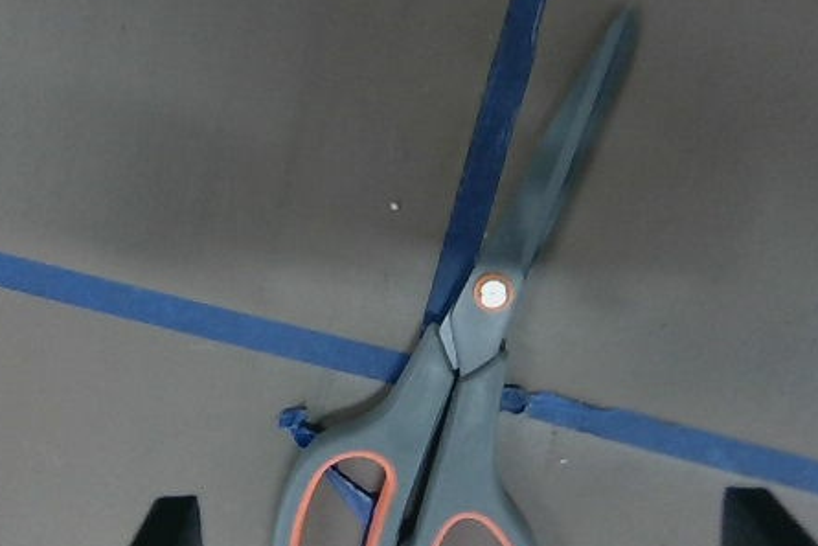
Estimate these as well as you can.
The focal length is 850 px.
Query: my fingertips and the scissors seen at (427, 436), less than 90mm apart? Answer yes or no.
Result: Yes
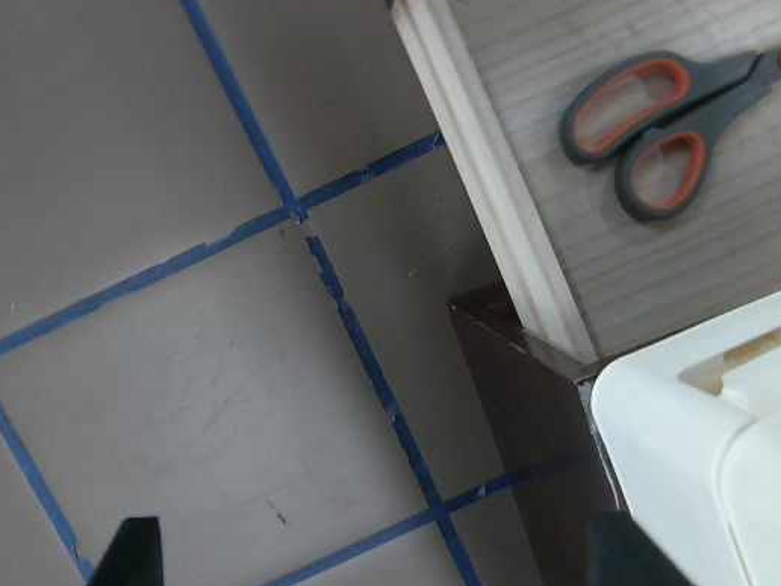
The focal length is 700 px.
Query: my fingertips and the scissors seen at (656, 112), less than 200mm apart? Answer yes or no.
Result: No
